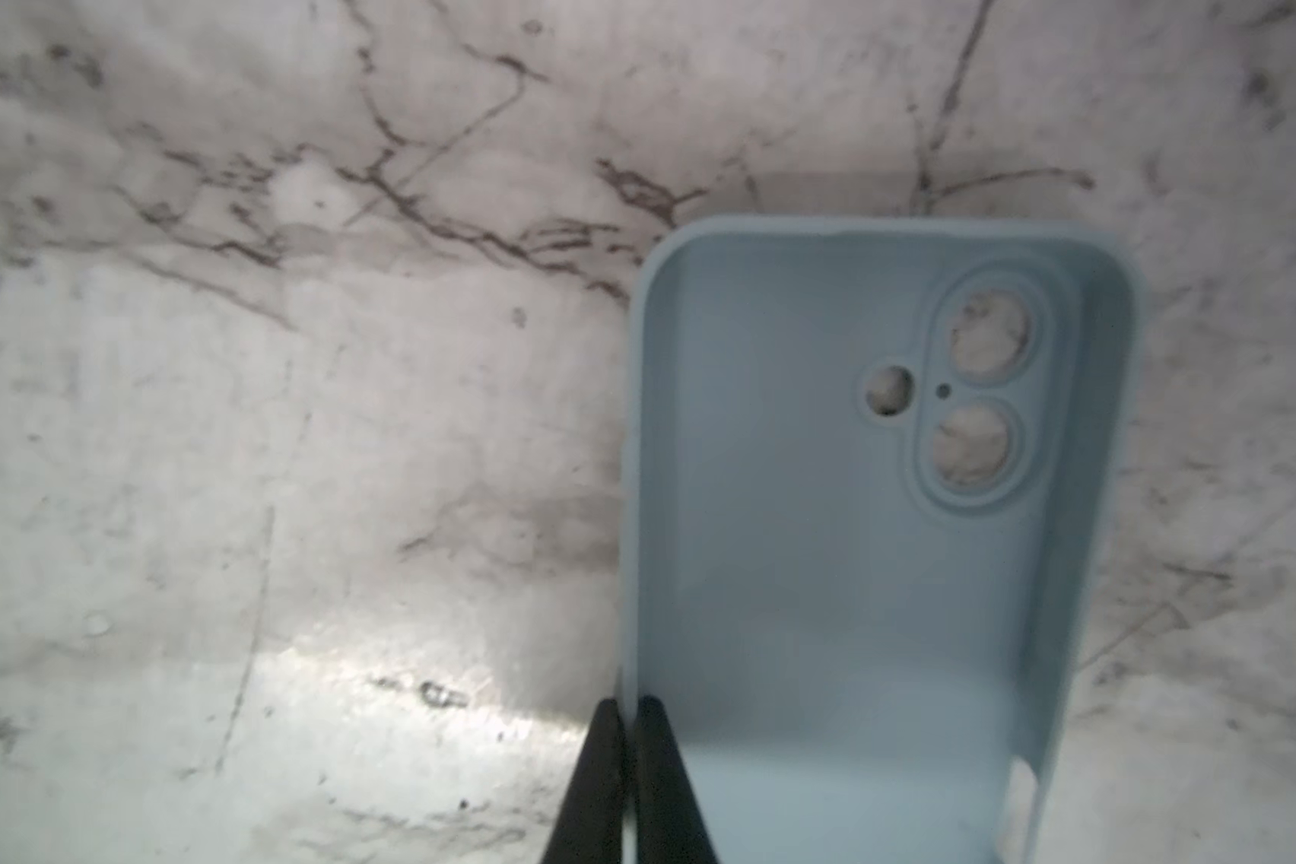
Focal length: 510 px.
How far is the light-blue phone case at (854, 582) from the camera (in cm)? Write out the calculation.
True size ≈ 8.3 cm
Edges: (623, 538), (1078, 625)
Size in the image = √((1078 − 623)² + (625 − 538)²) = 463 px
Depth = focal length × true size ÷ size in the image = 510 × 8.3 ÷ 463 = 9.1 cm
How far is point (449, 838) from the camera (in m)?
0.10
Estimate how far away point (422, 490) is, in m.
0.09
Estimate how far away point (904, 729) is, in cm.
9.9
